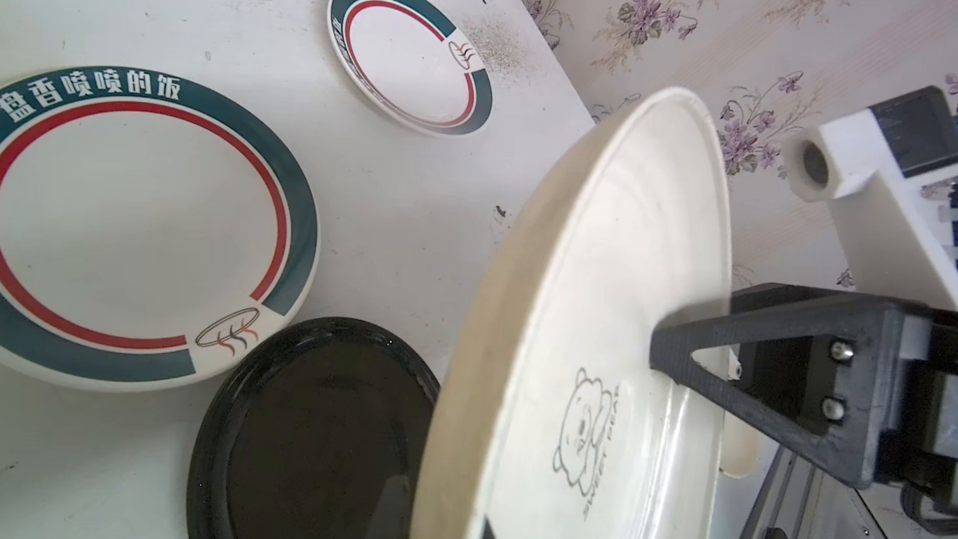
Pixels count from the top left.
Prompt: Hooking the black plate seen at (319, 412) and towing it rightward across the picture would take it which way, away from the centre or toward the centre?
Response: toward the centre

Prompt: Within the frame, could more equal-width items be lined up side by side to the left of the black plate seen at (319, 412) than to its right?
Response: no

